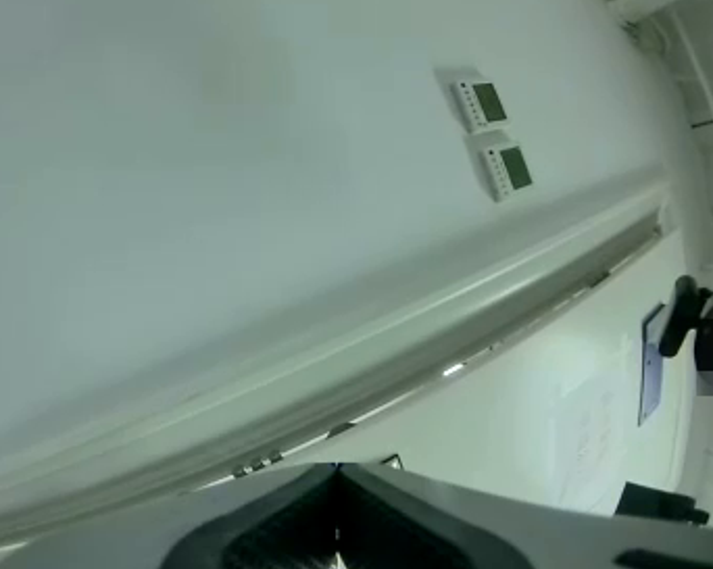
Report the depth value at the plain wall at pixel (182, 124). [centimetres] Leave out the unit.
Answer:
34.2
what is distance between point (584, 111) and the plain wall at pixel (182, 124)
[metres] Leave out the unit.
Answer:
0.789
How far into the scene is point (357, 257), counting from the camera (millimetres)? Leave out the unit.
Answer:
416
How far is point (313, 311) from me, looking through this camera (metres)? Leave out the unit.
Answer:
0.396
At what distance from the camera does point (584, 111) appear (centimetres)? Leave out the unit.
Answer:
57.9
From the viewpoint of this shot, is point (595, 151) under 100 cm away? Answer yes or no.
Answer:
Yes
